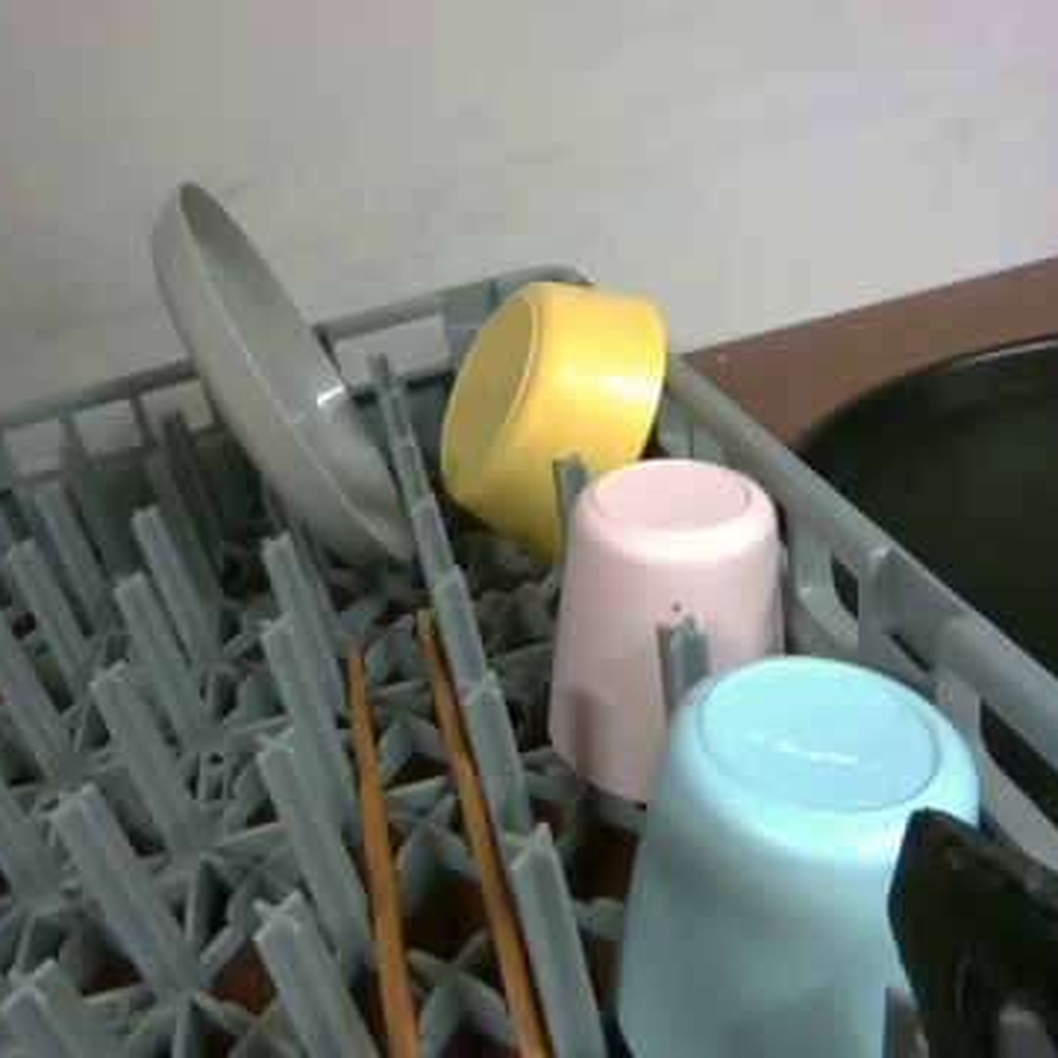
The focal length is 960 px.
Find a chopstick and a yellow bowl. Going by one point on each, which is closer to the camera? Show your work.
Chopstick: pixel (386, 906), depth ≈ 27.4 cm
Yellow bowl: pixel (562, 368), depth ≈ 35.4 cm
Compare the depths: 27.4 < 35.4
Closer: chopstick
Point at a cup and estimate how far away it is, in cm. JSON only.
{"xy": [674, 556], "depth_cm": 25.3}
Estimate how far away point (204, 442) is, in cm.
50.2
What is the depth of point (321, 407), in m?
0.494
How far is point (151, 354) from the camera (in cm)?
59.1
